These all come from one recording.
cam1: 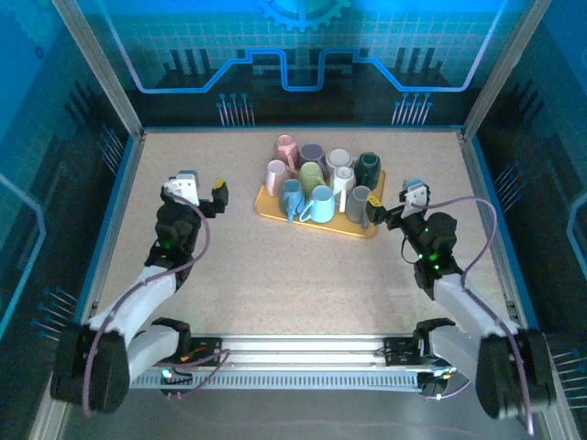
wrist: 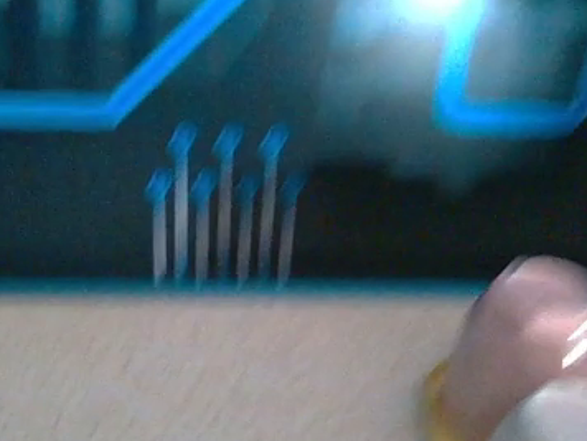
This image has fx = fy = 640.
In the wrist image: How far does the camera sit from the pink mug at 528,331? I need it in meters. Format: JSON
{"value_m": 0.363}
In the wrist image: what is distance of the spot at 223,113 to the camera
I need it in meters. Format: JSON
{"value_m": 0.506}
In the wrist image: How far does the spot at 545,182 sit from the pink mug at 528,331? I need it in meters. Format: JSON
{"value_m": 0.249}
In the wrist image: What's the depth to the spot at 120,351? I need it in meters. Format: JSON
{"value_m": 0.469}
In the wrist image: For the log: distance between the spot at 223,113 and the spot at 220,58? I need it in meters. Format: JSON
{"value_m": 0.042}
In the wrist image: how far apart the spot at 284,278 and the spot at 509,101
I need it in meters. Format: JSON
{"value_m": 0.239}
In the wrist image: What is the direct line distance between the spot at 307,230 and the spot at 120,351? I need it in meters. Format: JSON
{"value_m": 0.192}
